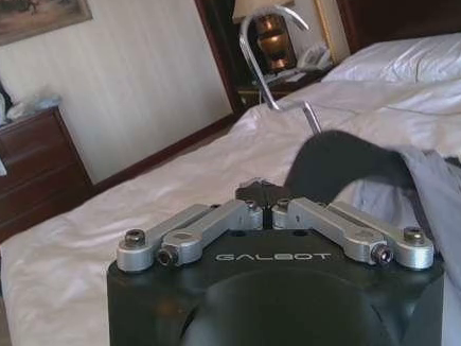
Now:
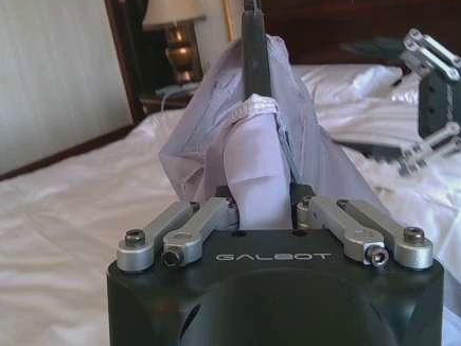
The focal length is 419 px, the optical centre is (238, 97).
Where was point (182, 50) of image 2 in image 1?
[274, 38]
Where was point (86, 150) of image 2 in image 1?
[192, 142]
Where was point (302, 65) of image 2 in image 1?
[403, 39]
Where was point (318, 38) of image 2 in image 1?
[417, 9]
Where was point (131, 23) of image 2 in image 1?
[222, 17]
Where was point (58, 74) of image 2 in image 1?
[160, 74]
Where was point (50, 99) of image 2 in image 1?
[156, 98]
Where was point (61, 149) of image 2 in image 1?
[171, 143]
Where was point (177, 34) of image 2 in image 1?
[267, 23]
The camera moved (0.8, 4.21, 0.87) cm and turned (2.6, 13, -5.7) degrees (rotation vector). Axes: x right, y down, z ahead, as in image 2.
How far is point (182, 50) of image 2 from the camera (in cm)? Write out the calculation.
Match in image 1: (274, 38)
Lens distortion: small
With the camera's turn undone = (274, 38) rotated by (-2.6, -13, 5.7) degrees = (183, 56)
Disparity in y = 56 - 50 = 6 px, too small to triangulate
Depth by eye ~ 284.8 cm
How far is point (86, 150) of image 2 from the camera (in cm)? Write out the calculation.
Match in image 1: (192, 142)
Lens distortion: small
With the camera's turn undone = (192, 142) rotated by (-2.6, -13, 5.7) degrees = (85, 154)
Disparity in y = 154 - 150 = 4 px, too small to triangulate
Depth by eye ~ 384.1 cm
